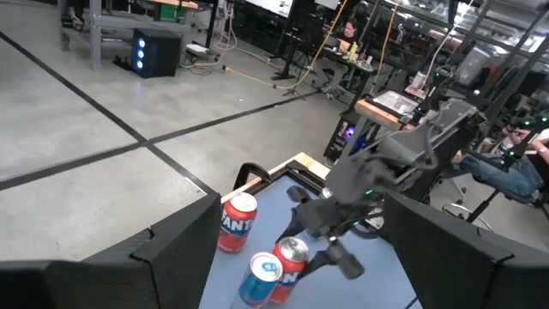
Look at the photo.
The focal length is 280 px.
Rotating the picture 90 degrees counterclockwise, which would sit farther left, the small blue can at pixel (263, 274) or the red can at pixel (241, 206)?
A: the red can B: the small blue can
A
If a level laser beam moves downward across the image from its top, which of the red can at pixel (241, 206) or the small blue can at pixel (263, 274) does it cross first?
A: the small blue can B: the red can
B
